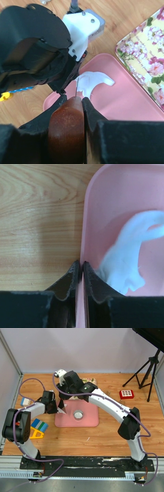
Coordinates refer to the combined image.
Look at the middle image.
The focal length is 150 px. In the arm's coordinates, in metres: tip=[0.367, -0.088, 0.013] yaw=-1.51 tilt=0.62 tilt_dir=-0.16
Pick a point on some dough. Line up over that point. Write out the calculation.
Dough: pixel (135, 249)
Spot straight below the gripper: (80, 263)
Gap right in the image ≈ 0.055 m
Gap up in the image ≈ 0.015 m
Image right, in the arm's axes = (cos(yaw), sin(yaw)) = (cos(-1.51), sin(-1.51)) = (0.061, -0.998)
Image up, in the arm's axes = (-sin(yaw), cos(yaw)) = (0.998, 0.061)
Move = gap right * image right + gap up * image up = 0.055 * (0.061, -0.998) + 0.015 * (0.998, 0.061) = (0.018, -0.054) m
Goal = tip + move = (0.367, -0.088) + (0.018, -0.054) = (0.385, -0.142) m
Length of the move = sqrt(0.018^2 + (-0.054)^2) = 0.057 m
Lined up before the move (within 0.02 m)? 0.057 >= 0.02, so no
